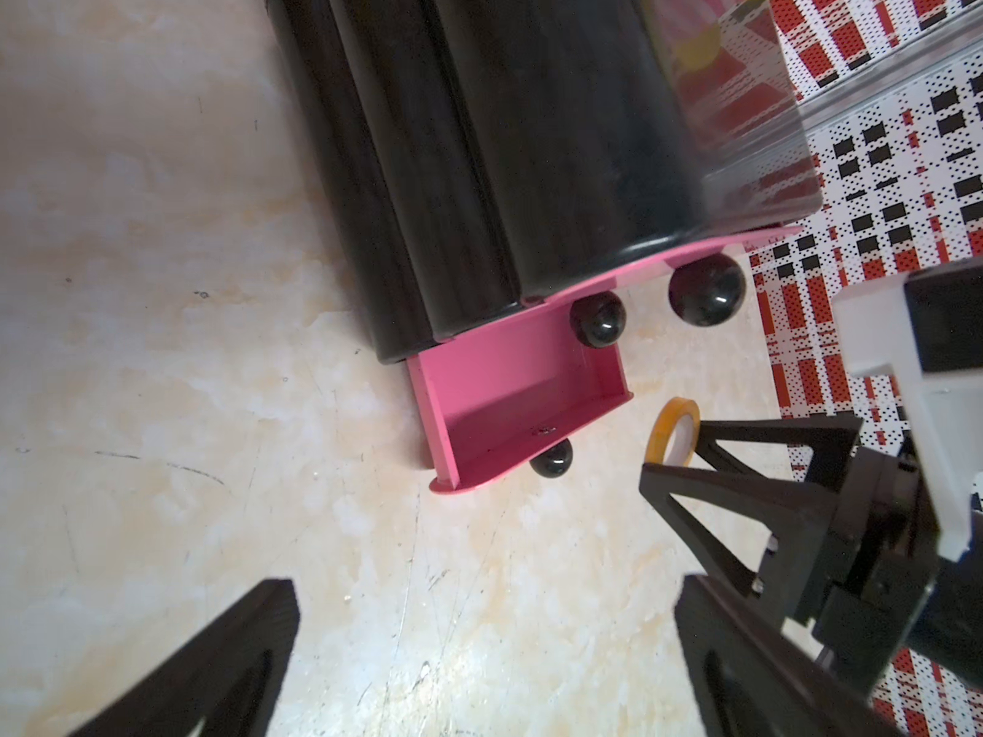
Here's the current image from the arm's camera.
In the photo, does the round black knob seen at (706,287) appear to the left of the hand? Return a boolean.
false
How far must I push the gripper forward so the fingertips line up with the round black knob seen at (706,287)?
10.4 cm
